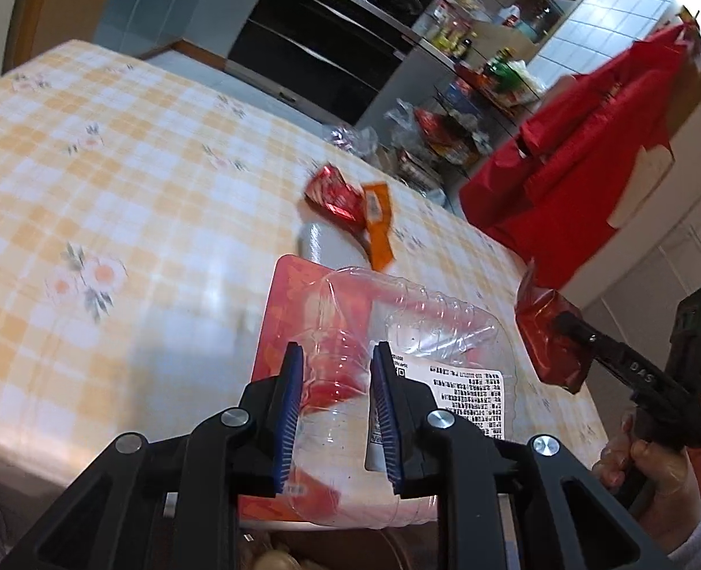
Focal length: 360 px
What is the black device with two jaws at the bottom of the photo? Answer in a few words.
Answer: A gripper
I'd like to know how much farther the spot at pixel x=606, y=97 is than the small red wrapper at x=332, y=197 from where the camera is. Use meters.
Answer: Roughly 0.209 metres farther from the camera.
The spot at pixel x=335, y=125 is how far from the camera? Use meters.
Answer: About 2.059 metres from the camera.
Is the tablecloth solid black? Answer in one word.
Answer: No
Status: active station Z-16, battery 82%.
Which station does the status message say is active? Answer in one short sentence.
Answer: The active station is Z-16.
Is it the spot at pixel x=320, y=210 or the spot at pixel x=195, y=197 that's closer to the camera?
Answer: The closer one is the spot at pixel x=195, y=197.
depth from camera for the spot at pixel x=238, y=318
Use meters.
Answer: The spot at pixel x=238, y=318 sits about 0.293 metres away.
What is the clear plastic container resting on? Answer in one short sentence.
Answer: The clear plastic container is resting on the table with the checked tablecloth.
